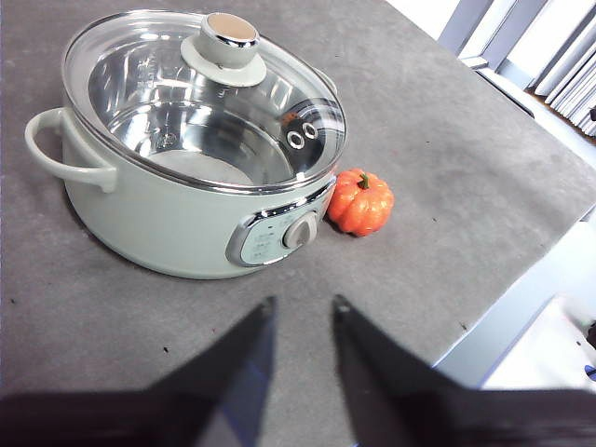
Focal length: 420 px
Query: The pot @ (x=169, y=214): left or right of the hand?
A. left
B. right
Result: A
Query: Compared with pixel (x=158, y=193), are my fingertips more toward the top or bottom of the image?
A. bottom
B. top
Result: A
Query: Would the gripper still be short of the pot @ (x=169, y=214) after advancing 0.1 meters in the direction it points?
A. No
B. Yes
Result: B
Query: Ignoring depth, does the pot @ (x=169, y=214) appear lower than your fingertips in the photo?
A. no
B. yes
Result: A
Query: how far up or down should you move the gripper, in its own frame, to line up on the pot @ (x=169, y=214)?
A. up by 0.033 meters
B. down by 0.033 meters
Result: B
